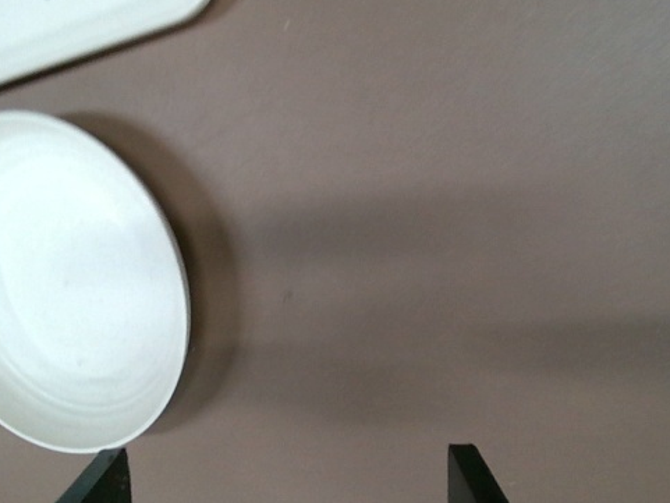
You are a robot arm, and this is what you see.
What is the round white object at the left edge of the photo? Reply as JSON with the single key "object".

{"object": "plate or shallow bowl"}

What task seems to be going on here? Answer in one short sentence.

The gripper seems to be positioned over a table to handle dishes, but the exact task isn't clear.

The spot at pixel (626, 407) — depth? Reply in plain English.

Somewhere near 233 mm.

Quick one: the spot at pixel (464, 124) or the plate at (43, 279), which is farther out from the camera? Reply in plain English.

The plate at (43, 279) is further away.

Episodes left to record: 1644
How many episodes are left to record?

1644 episodes

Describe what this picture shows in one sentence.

A round white dish and the corner of another white item lie on a plain brownish surface, with two dark gripper tips showing at the bottom edge.

